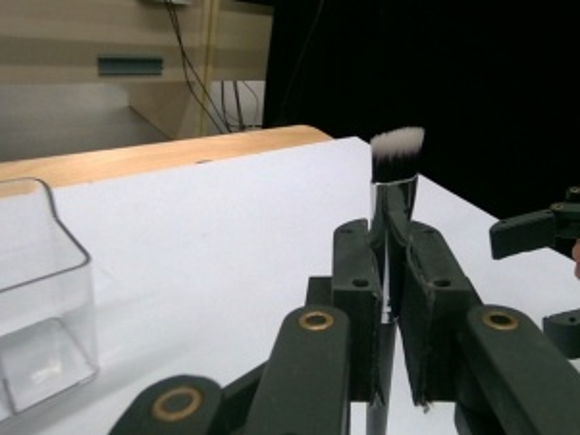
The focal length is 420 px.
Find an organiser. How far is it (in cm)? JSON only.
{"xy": [10, 308], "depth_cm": 17.7}
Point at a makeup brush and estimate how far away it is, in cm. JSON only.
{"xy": [397, 153], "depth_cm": 8.5}
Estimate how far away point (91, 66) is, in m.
1.312
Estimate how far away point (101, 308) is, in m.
0.280
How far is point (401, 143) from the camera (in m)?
0.084
